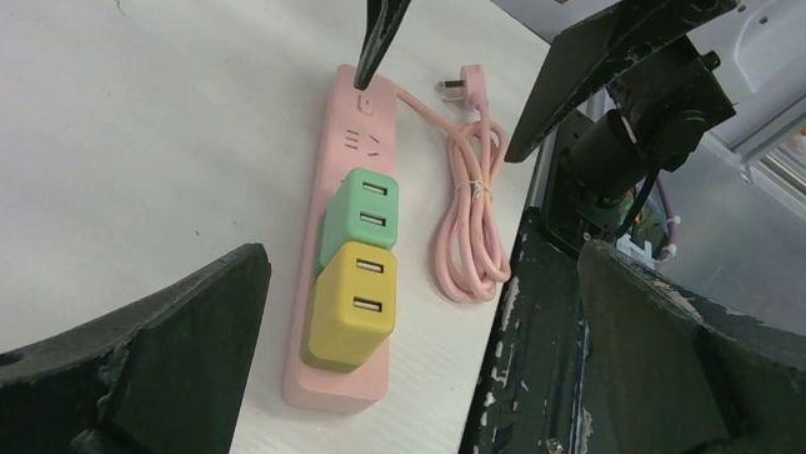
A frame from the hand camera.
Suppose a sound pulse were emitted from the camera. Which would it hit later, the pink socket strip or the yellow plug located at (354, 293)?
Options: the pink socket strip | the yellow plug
the pink socket strip

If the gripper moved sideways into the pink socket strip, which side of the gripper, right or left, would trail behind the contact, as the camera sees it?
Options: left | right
right

